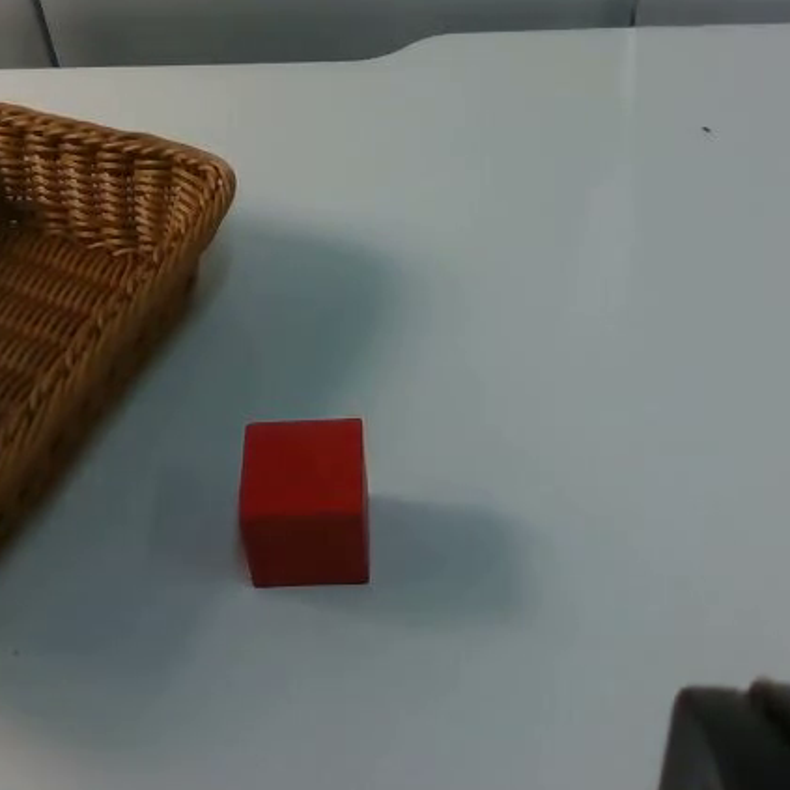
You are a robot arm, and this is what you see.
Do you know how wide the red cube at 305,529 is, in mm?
roughly 50 millimetres
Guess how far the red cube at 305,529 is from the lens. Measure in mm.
roughly 444 millimetres
